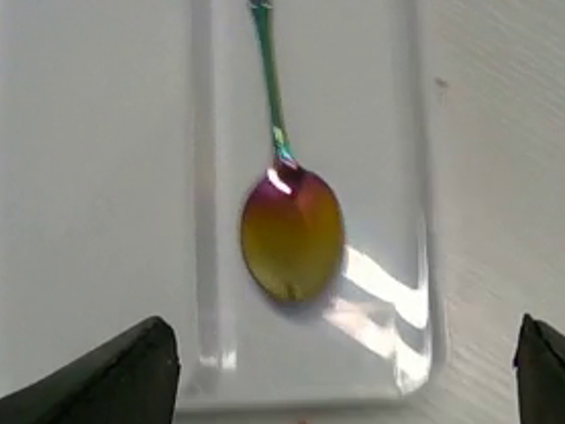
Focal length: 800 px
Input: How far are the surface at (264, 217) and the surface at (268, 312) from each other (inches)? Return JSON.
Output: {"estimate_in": 1.6}
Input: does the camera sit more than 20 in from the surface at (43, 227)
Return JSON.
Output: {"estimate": false}
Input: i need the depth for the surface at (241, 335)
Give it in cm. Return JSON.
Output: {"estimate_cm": 33.3}
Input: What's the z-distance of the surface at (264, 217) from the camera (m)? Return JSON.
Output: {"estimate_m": 0.321}
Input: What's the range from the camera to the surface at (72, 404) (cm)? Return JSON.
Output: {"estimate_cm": 10.2}
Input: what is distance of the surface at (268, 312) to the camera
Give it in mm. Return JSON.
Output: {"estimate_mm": 334}
